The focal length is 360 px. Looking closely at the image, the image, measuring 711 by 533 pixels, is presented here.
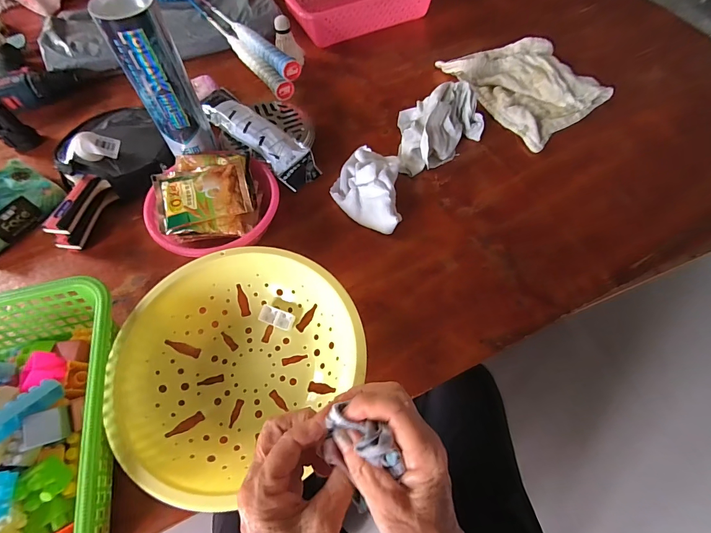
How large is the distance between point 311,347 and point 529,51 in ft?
2.136

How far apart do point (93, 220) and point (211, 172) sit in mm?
194

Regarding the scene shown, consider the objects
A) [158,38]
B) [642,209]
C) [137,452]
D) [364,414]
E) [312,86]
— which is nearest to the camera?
[364,414]

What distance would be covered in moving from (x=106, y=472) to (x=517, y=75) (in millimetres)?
795

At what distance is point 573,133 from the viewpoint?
586mm

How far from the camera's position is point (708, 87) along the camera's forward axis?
23.17 inches

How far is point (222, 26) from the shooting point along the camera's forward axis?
0.686m

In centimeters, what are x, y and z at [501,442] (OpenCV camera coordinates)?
(18.6, 22.5, 46.0)

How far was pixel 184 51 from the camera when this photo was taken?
683mm

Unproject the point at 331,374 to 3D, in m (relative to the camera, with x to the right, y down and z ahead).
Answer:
(-0.027, 0.119, 0.398)

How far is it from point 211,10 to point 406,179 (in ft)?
1.773

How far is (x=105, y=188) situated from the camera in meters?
0.507

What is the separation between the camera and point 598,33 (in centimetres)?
73.7

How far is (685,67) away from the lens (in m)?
0.638

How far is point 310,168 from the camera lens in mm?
505

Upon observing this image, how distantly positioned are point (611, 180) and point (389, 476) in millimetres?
527

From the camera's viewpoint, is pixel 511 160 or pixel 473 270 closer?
pixel 473 270

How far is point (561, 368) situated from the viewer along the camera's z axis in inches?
35.92

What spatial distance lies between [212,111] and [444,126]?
0.358m

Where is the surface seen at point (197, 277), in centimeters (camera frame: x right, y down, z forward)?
(-18.7, 1.3, 42.6)

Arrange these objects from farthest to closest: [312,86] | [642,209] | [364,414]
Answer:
1. [312,86]
2. [642,209]
3. [364,414]

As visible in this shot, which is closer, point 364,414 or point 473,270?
point 364,414

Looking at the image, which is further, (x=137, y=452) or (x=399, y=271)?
(x=399, y=271)
